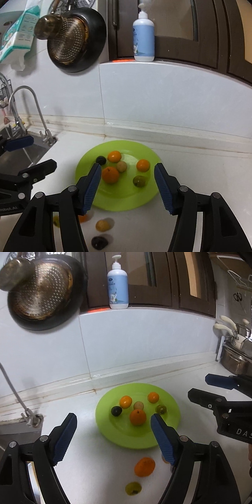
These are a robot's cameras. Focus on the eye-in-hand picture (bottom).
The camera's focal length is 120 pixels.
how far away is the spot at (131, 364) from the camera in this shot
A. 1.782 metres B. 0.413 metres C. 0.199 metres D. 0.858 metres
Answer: B
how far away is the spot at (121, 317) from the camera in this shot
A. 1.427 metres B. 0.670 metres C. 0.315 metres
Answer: C
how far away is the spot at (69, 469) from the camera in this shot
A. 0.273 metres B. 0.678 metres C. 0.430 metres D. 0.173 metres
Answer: D
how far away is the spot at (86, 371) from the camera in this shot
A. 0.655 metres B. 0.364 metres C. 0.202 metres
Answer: B
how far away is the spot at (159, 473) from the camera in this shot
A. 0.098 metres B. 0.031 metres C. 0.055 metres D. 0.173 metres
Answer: D
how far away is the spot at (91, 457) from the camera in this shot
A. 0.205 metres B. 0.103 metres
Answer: A
